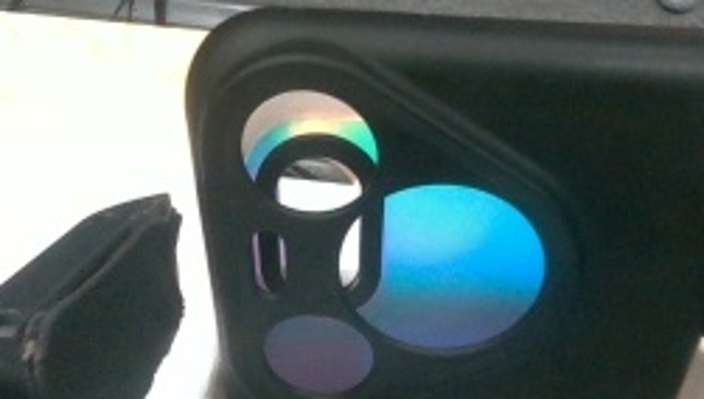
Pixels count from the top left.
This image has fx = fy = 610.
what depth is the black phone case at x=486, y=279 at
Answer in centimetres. ~7.9 cm
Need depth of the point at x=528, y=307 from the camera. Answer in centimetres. ~8.0 cm
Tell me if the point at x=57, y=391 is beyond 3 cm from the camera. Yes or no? Yes
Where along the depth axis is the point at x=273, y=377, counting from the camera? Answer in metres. ~0.089 m
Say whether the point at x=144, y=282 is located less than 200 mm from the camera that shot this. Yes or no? Yes
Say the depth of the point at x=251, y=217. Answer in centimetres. ~7.7 cm
